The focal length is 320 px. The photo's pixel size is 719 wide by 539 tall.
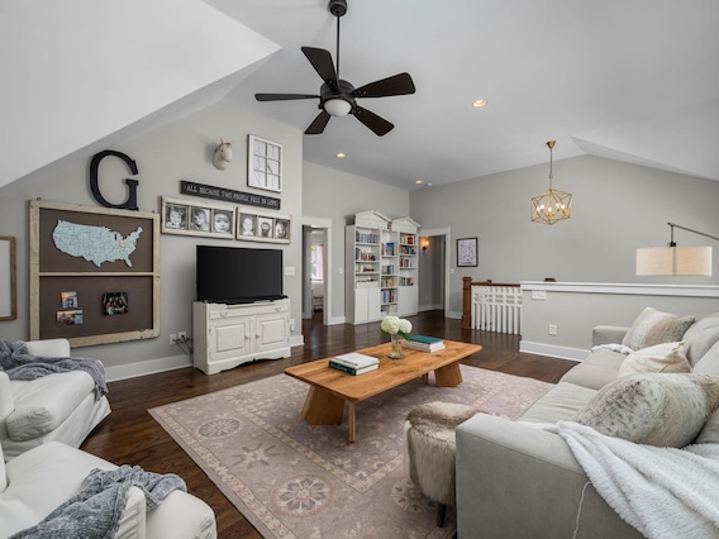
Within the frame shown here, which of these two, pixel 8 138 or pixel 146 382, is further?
pixel 146 382

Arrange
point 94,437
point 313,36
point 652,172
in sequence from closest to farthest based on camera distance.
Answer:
point 94,437, point 313,36, point 652,172

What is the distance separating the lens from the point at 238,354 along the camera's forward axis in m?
3.60

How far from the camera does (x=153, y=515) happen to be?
0.85m

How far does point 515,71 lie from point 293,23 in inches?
86.1

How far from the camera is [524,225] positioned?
639 cm

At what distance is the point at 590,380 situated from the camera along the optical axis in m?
1.96

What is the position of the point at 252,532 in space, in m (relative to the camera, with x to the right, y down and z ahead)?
(-0.45, 1.12, 1.37)

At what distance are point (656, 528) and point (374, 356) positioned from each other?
6.78ft

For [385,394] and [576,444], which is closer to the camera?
[576,444]

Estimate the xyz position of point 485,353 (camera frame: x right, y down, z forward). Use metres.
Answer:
(1.65, 1.10, 4.18)

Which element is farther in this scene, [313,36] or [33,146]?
[313,36]

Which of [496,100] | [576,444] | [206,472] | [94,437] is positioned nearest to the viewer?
[576,444]

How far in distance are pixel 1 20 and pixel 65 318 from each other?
225cm

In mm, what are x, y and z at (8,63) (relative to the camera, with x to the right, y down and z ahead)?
(-2168, -1271, 2008)

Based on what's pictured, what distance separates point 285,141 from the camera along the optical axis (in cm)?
446

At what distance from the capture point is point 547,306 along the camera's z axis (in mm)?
4141

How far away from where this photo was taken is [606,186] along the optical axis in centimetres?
548

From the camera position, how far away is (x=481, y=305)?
582cm

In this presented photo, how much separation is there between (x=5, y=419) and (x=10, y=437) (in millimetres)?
96

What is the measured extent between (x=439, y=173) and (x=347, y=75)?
383 centimetres

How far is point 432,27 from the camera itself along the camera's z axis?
2.64 metres

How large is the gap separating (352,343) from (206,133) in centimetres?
331
